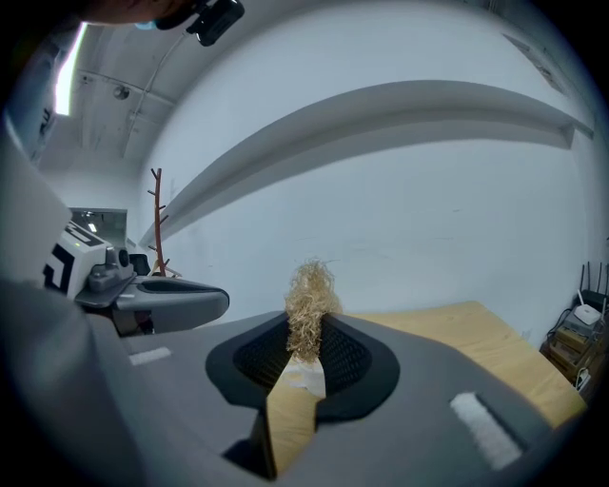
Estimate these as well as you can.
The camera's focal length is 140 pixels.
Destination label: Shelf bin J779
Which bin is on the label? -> Shelf bin J779
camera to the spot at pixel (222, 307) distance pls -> Estimated at 12.0 cm.
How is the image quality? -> The image is slightly soft, with strong fisheye distortion and dark corners.
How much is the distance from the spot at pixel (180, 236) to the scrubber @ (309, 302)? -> Close to 141.8 cm.
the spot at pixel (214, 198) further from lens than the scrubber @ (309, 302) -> yes
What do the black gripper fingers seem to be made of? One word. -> Rubber
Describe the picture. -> A fisheye view shows a gripper with black fingers in front of a frizzy golden tuft, in a white-walled room with a reddish-brown branch-like stand on the left.
